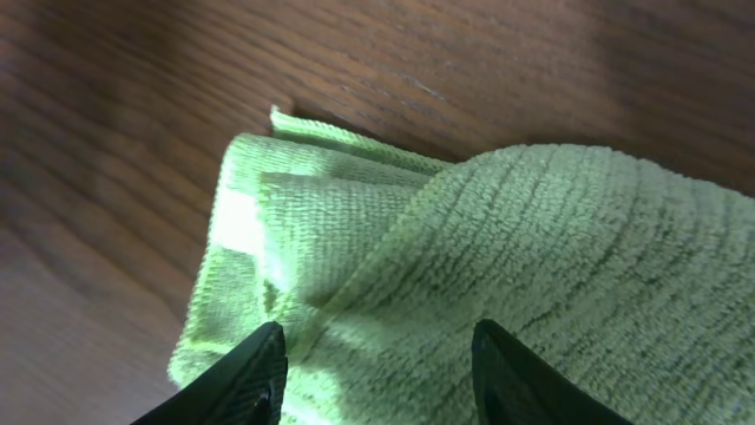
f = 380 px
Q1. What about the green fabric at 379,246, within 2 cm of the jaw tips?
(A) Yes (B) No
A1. B

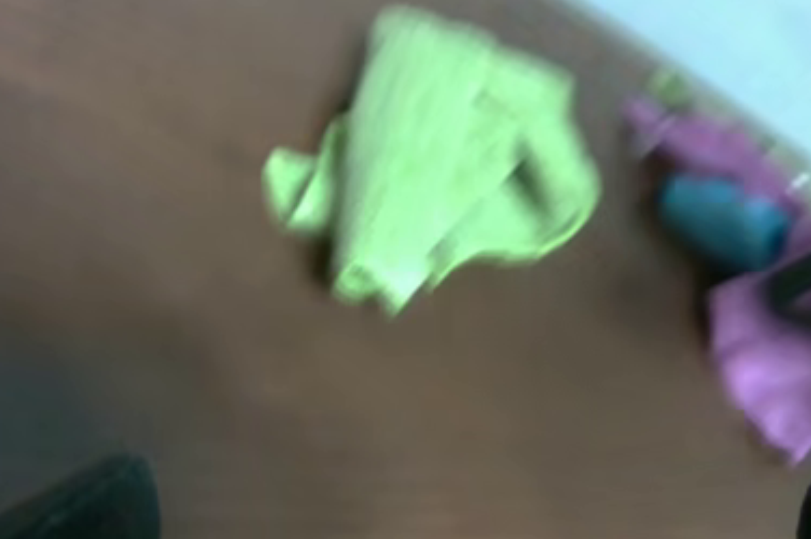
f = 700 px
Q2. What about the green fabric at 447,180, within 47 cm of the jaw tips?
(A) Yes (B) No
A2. A

